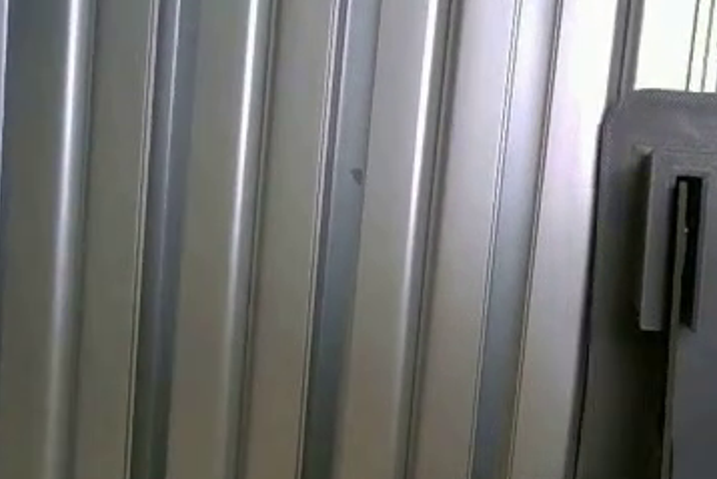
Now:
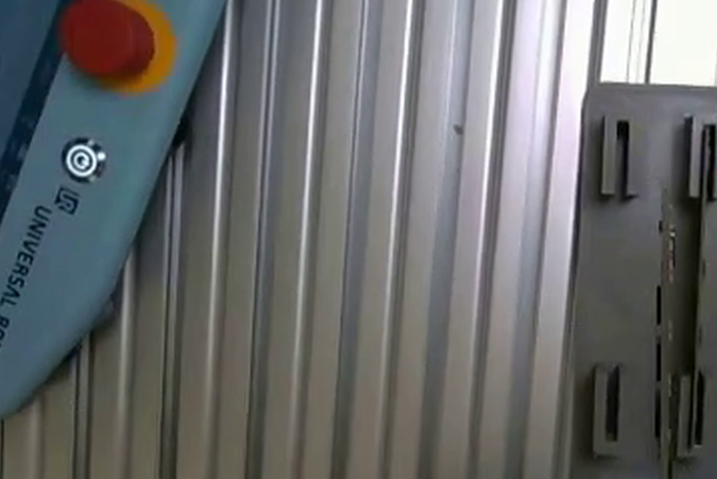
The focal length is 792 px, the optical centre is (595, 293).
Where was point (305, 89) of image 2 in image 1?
[52, 87]
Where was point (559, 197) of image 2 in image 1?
[550, 311]
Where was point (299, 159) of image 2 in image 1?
[41, 225]
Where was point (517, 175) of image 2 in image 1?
[469, 266]
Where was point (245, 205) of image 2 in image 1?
out of view
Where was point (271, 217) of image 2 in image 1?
out of view
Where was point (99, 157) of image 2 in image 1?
out of view
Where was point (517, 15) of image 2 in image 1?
out of view
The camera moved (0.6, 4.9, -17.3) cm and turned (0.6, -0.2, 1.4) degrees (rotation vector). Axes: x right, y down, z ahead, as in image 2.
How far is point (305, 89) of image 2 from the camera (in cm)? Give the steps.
In image 1: (52, 87)
Lens distortion: too large to triangulate
Depth by eye ≈ 34.9 cm
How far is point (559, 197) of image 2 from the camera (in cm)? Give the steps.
In image 1: (550, 311)
Lens distortion: small
Without the rotation = (550, 311) rotated by (-0.6, 0.2, -1.4) degrees = (553, 320)
Parallax in y = 320 - 197 = 123 px
Pixels from centre = 320 - 293 = 27 px
Depth = (focal length × move down - pixels from centre × move ahead) / parallax = (792 × 4.9 - 27 × (-17.3)) / 123 = (3880.8 - (-467.1)) / 123 = 4347.9 / 123 = 35.3 cm
